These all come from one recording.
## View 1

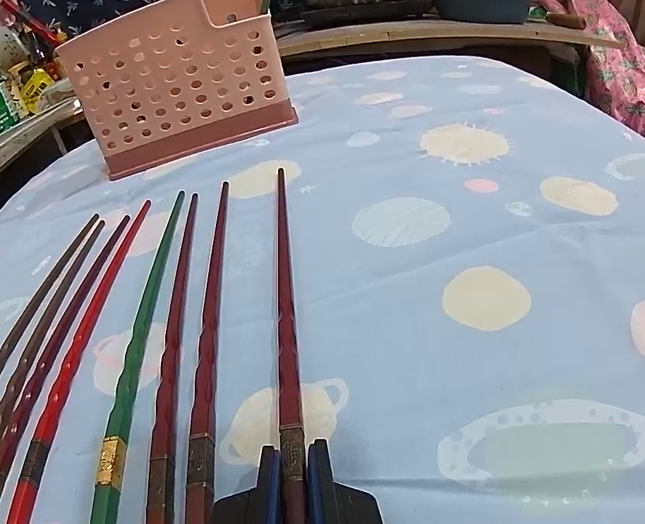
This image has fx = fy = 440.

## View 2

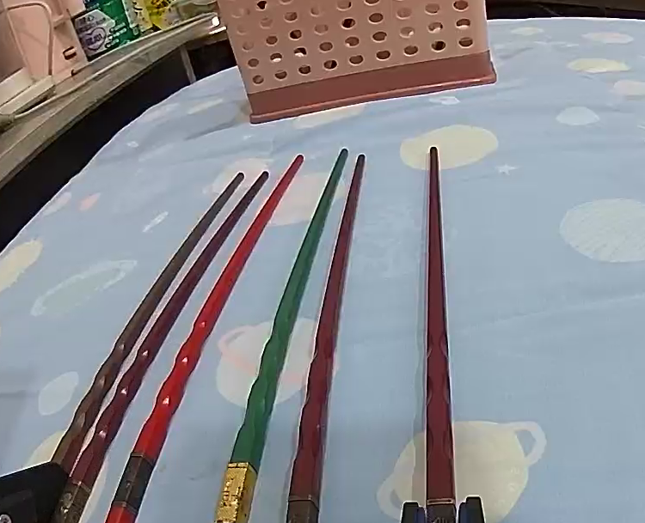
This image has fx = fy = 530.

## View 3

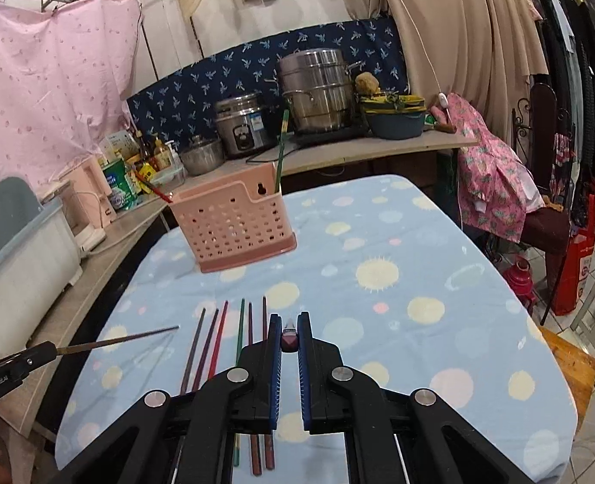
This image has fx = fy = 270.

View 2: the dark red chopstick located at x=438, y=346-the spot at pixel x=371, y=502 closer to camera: The spot at pixel x=371, y=502
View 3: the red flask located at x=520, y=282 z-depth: 719 mm
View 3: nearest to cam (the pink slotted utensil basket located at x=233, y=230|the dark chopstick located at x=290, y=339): The dark chopstick
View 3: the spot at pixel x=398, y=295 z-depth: 319 mm
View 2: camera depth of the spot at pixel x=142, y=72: 647 mm
